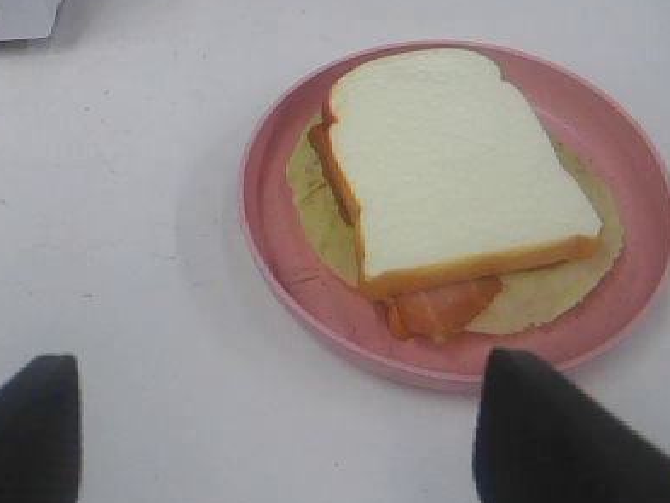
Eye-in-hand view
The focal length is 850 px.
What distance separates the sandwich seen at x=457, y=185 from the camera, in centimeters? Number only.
39.0
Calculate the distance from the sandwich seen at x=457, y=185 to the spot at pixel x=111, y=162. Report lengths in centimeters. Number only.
19.6
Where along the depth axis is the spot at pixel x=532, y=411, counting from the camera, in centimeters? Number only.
10.2
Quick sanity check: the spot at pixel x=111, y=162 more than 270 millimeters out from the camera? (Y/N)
Y
